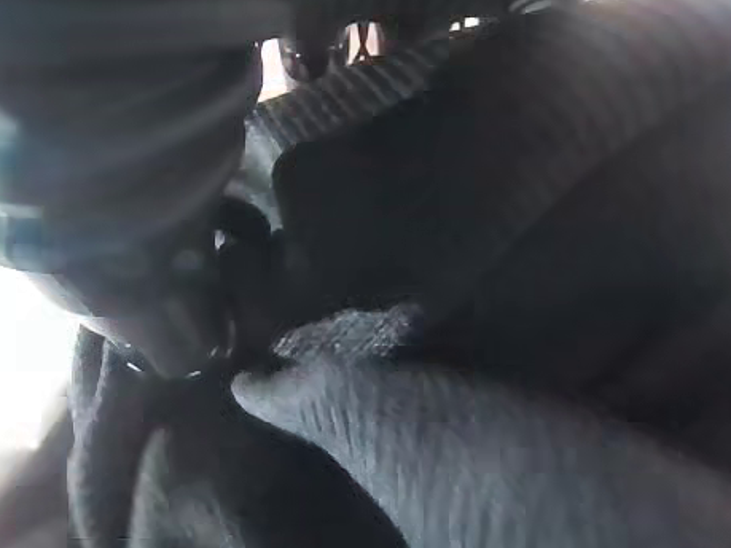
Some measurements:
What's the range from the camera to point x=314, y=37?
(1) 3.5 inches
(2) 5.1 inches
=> (1)
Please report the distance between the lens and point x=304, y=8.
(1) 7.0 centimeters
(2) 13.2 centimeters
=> (1)
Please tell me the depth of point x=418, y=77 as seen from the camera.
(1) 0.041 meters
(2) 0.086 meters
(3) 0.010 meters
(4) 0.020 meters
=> (2)
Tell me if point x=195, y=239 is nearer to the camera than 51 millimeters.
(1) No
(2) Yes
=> (1)
